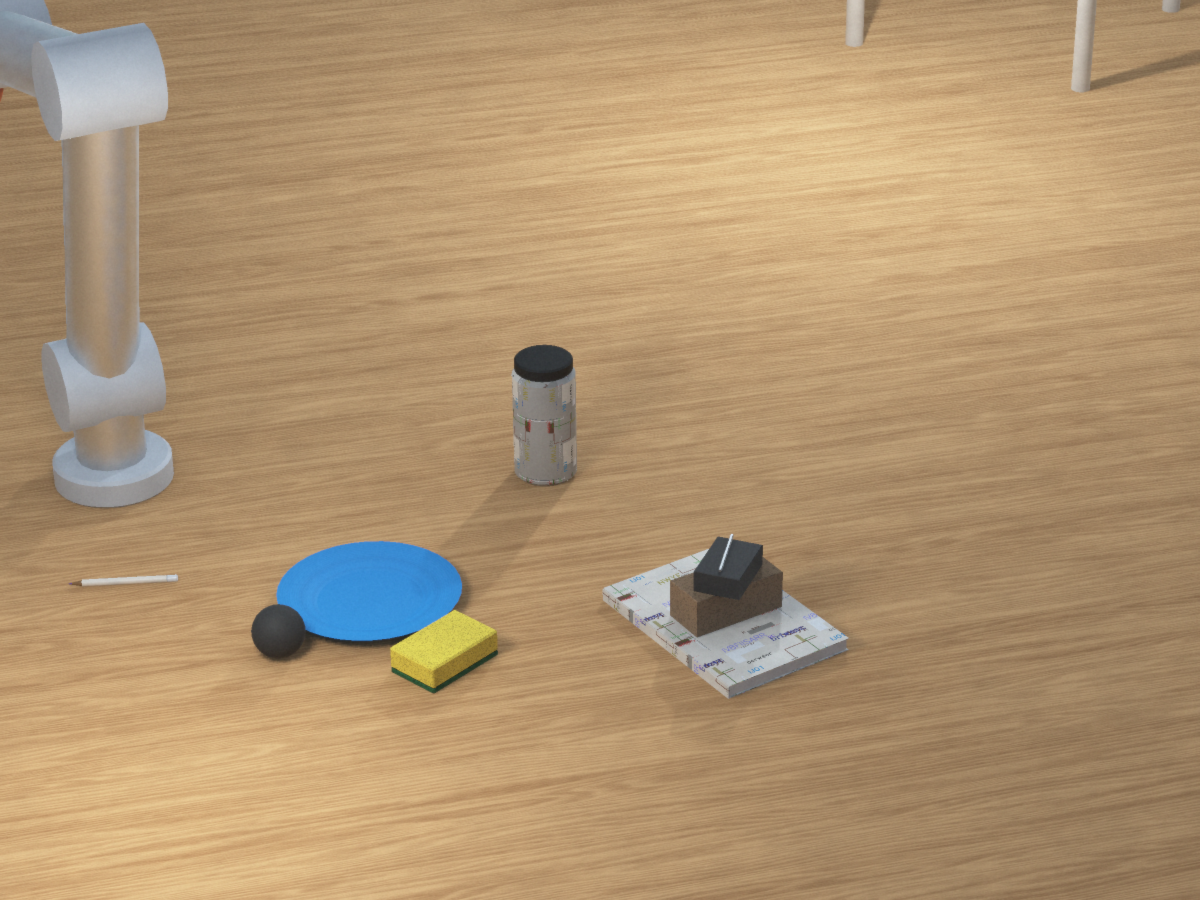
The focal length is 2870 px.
| sensor-to-book at pixel (732, 646) distance | 3.00 m. |
| measured depth of the ball at pixel (278, 631) | 2.98 m. |
| viewer distance to the pen at pixel (126, 580) | 3.14 m. |
| camera range to the jar at pixel (544, 415) | 3.27 m. |
| the point at (394, 454) to the ball at pixel (278, 631) straight line | 0.46 m. |
